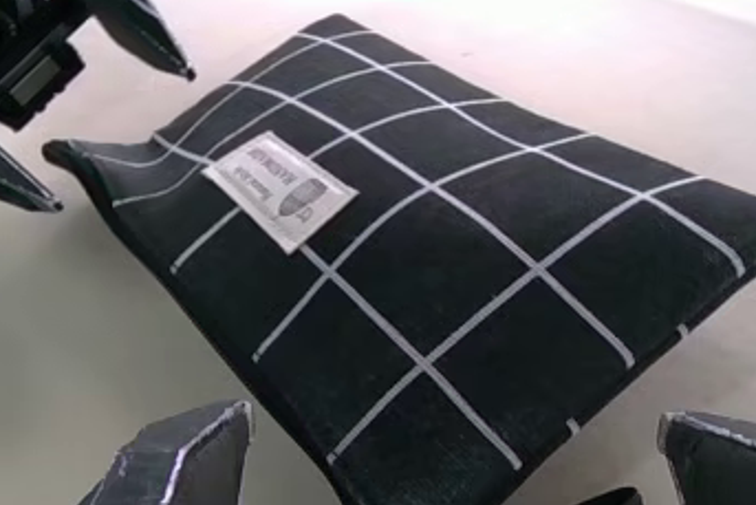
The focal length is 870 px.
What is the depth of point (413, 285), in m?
0.210
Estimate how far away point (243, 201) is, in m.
0.253
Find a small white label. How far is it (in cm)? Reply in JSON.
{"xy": [267, 177], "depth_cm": 25.6}
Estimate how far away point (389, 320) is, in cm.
20.7
